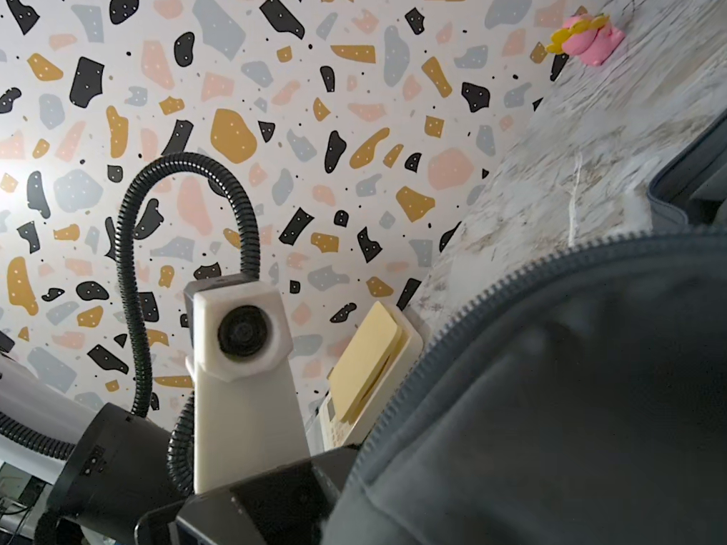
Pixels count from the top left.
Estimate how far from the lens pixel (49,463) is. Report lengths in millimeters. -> 283 millimeters or so.
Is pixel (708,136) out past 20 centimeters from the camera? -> yes
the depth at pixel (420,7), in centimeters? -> Maybe 63.0 centimeters.
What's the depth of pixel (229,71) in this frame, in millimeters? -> 622 millimeters, roughly.
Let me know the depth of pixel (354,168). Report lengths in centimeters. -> Depth: 66.4 centimeters.
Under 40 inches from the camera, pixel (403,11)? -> yes
